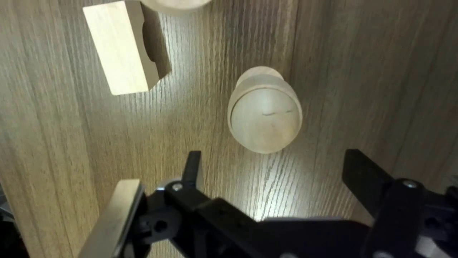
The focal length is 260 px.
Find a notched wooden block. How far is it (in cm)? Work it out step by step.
Pixel: (115, 19)
Endpoints: (98, 53), (143, 42)
Apparent span = √((143 - 98)² + (53 - 42)²) = 46 px
Actual span ≈ 3.2 cm
Depth = focal length · actual span / apparent span = 260 · 3.2 / 46 = 18.1 cm
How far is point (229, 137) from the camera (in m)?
0.238
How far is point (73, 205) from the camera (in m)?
0.292
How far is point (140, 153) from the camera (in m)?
0.253
